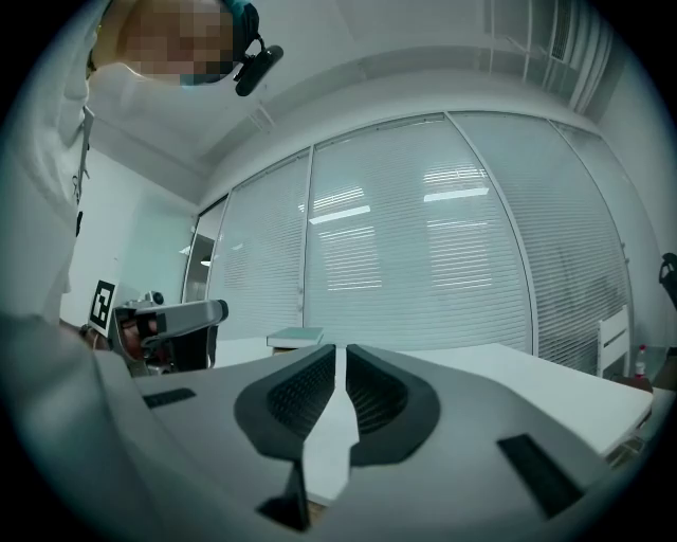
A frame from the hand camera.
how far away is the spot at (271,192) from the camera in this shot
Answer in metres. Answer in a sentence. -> From the viewpoint of this photo, the spot at (271,192) is 1.237m away.
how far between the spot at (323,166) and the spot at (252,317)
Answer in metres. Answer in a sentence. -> The estimated distance from the spot at (252,317) to the spot at (323,166) is 1.179m.
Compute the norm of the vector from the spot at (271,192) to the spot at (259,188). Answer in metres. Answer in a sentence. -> In the real scene, the spot at (271,192) and the spot at (259,188) are separated by 0.206m, point to point.
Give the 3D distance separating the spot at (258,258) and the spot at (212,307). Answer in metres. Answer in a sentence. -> The real-world distance between the spot at (258,258) and the spot at (212,307) is approximately 1.018m.
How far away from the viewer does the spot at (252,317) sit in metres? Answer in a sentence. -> Seen from the camera, the spot at (252,317) lies at a depth of 0.948m.
